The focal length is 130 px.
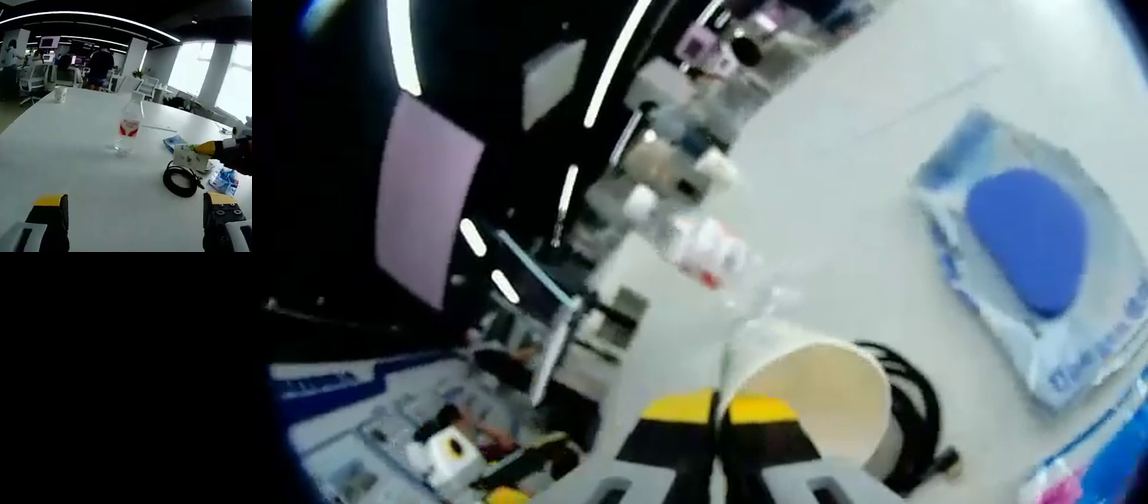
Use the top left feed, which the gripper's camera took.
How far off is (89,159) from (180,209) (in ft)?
0.82

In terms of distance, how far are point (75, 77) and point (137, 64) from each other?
13.312 ft

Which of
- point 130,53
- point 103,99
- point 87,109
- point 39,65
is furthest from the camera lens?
point 130,53

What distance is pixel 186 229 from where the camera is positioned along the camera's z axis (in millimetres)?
185

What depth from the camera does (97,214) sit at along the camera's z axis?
0.632ft

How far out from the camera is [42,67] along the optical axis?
210.0cm

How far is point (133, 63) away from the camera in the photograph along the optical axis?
5513 mm

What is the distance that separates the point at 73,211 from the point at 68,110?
47.7 cm

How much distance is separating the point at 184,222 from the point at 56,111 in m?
0.60

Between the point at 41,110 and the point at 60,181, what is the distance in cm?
40.8

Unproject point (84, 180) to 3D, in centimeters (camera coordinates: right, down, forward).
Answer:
(-8.9, 11.2, 25.9)

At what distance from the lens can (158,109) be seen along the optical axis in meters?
1.01

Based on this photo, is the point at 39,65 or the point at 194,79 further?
the point at 194,79

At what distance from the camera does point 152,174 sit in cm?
32.6

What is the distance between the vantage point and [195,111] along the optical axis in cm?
275.2

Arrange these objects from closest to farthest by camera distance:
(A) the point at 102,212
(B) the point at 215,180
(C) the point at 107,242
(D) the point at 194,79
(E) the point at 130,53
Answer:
(C) the point at 107,242, (A) the point at 102,212, (B) the point at 215,180, (D) the point at 194,79, (E) the point at 130,53

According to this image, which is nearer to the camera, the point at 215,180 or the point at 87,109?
the point at 215,180

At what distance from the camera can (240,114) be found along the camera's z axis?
6.006 ft

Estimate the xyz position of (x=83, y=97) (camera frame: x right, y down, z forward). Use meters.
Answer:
(-0.274, -0.188, 0.826)

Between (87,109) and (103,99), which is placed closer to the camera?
(87,109)

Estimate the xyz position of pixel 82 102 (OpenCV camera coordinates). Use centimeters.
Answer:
(-24.7, -14.1, 73.6)

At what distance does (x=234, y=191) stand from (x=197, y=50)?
418.9 cm

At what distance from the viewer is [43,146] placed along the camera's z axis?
0.31 m
